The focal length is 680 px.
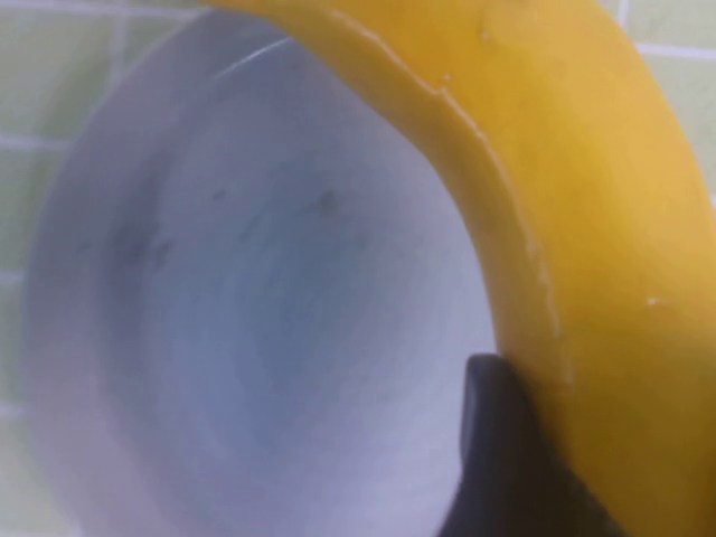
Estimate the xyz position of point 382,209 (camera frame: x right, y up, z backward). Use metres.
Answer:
(0.008, 0.023, -0.210)

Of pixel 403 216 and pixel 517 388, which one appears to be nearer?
pixel 517 388

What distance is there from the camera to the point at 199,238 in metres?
0.215

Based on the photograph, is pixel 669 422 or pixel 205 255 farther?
pixel 205 255

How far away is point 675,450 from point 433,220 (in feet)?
0.383

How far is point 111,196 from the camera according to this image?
8.40 inches

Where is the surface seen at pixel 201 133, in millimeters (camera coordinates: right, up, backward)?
(-48, 47, -212)

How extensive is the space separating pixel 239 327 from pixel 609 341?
132mm

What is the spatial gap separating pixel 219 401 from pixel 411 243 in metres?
0.079

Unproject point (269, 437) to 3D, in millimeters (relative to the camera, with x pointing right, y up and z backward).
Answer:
(-28, -49, -216)

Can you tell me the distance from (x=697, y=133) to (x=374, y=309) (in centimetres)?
11.2

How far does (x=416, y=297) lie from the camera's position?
21.2 centimetres

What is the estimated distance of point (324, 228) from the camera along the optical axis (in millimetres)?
213

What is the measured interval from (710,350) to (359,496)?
0.134 meters

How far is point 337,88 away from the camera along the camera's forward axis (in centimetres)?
20.8

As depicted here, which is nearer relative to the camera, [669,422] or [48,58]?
[669,422]

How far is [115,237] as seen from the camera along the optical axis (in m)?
0.214

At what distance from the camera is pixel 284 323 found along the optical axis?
8.42 inches

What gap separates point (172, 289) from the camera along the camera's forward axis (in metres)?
0.216

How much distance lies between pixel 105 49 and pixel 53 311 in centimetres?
8.4

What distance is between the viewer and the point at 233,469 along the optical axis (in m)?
0.216
